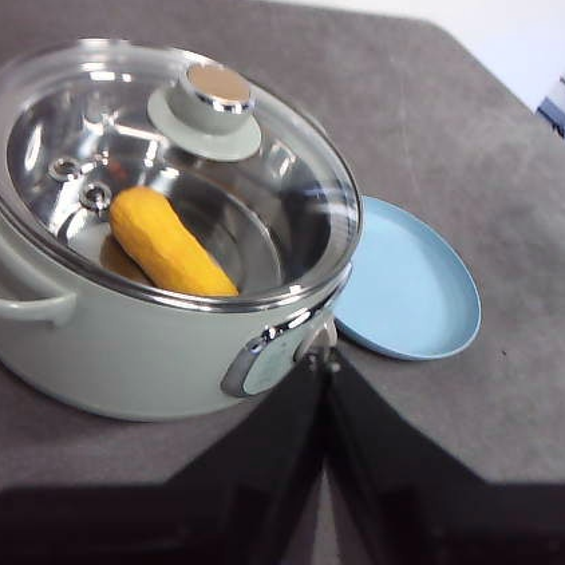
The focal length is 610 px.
**Report the lid located at (89, 119)'s offset above or below the gripper's aim line in the gripper's frame.**
up by 0.6cm

**How far left or right of the fingertips is the lid located at (89, 119)?**
left by 16.0cm

**Distance from the jaw tips to the lid located at (89, 119) along the approach axis?**
roughly 30.5cm

**Give me the side offset to the yellow corn, measured from the fingertips.**
left by 11.5cm

**How much more forward travel do the fingers need to be level with the yellow corn?**
roughly 26.2cm

